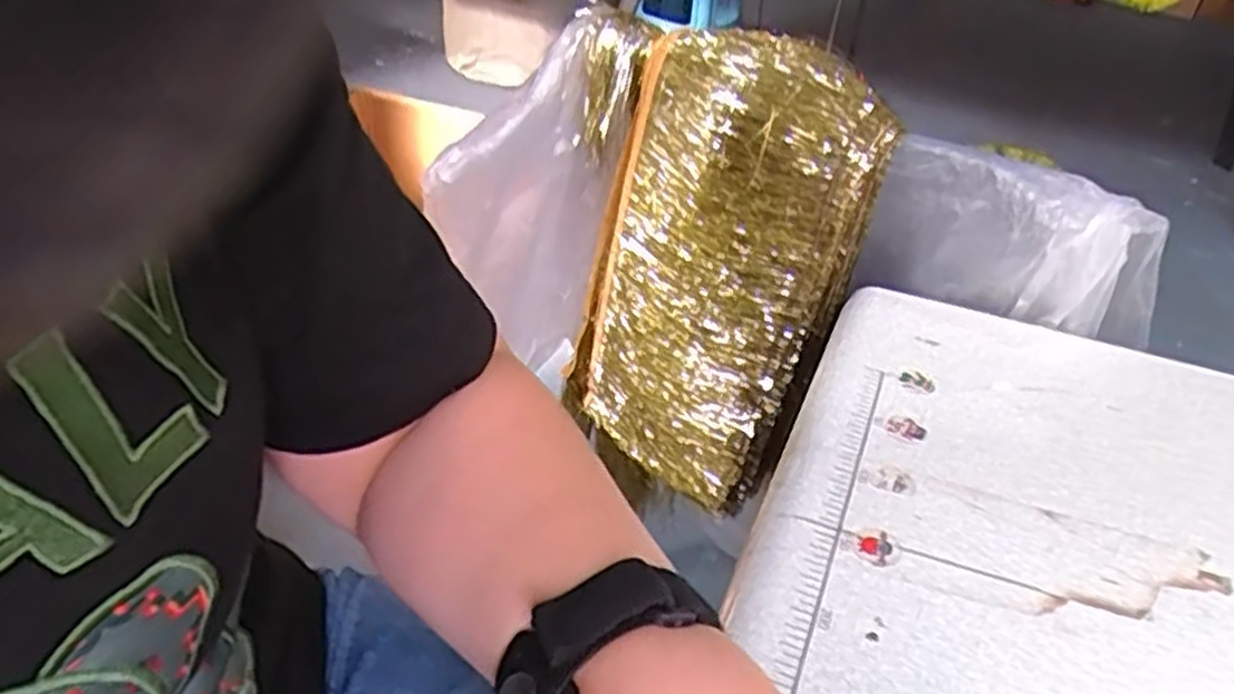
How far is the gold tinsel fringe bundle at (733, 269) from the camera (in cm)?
70.0
